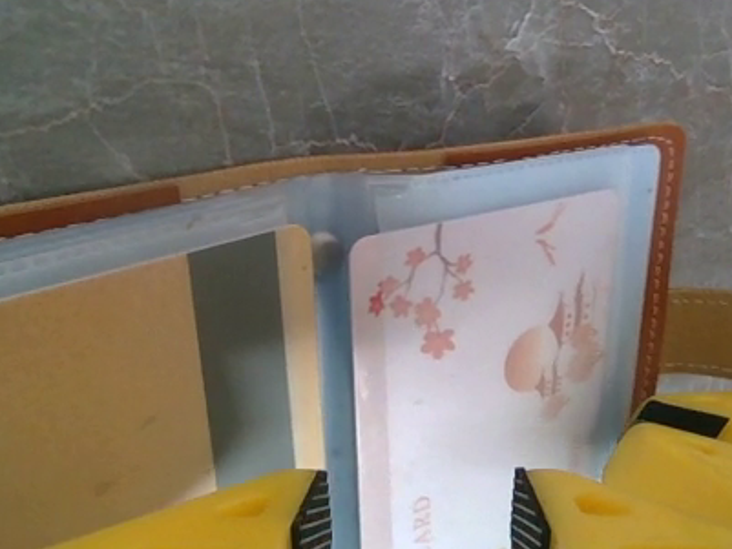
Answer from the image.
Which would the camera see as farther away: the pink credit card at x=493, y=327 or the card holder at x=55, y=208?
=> pink credit card
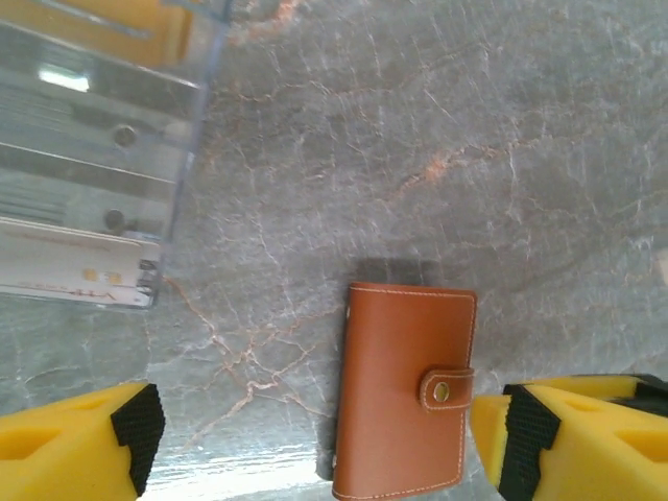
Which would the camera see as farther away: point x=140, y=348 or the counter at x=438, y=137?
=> counter at x=438, y=137
